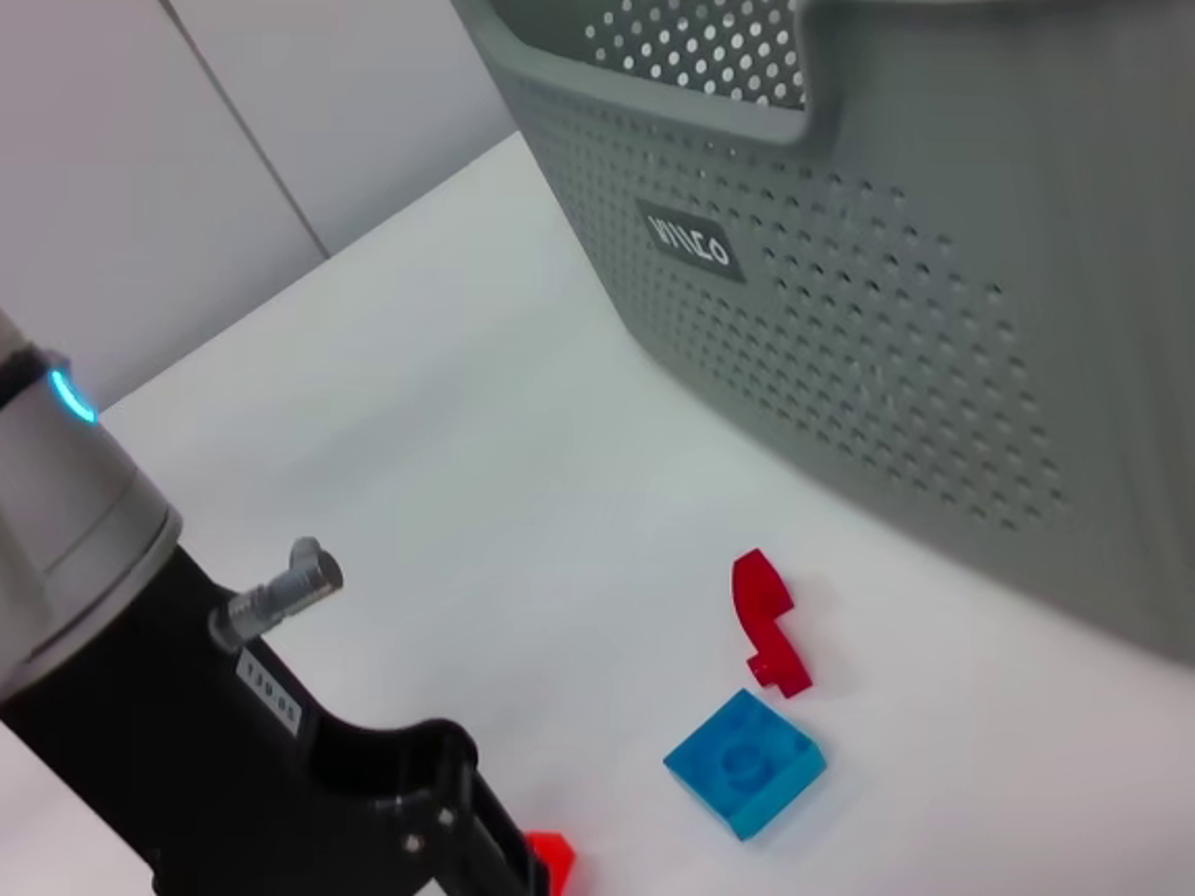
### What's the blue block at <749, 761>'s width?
3.3 centimeters

